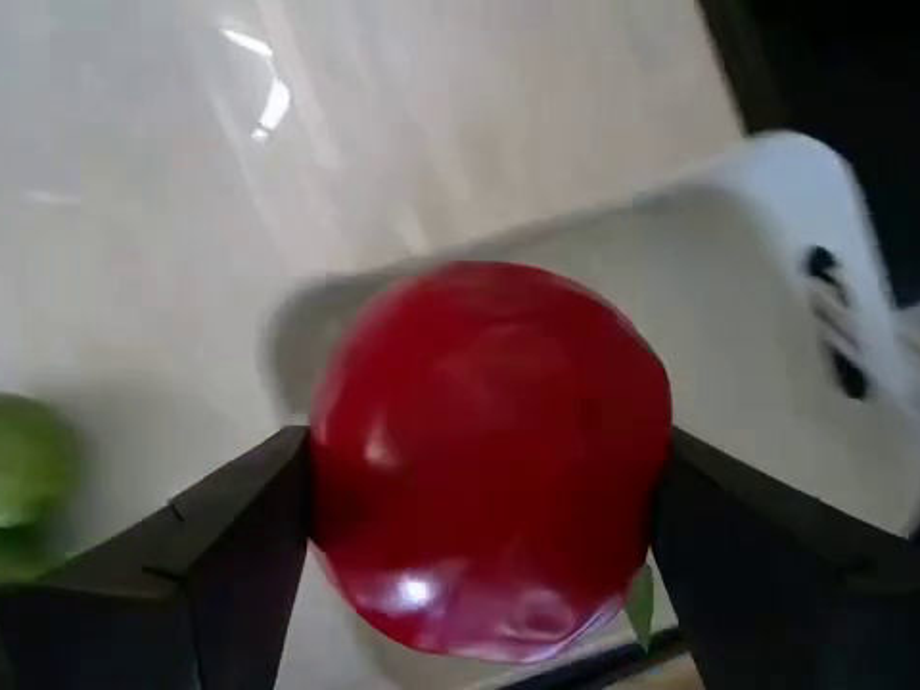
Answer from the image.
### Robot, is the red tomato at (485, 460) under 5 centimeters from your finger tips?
yes

